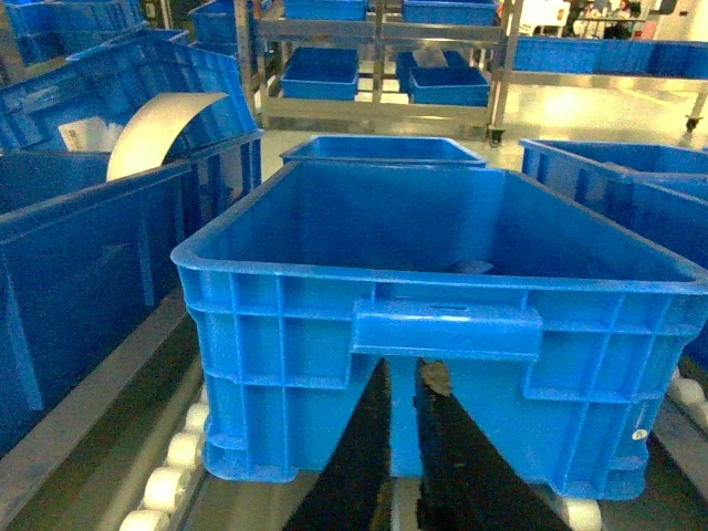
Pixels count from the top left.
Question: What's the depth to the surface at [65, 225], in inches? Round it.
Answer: 14 inches.

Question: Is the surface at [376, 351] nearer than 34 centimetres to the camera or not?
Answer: Yes.

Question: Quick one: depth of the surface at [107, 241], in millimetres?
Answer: 431 millimetres.

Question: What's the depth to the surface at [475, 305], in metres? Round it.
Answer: 0.24 metres.

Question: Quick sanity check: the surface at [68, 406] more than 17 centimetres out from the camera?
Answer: Yes.

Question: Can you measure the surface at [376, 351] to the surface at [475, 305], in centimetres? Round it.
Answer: 6 centimetres.

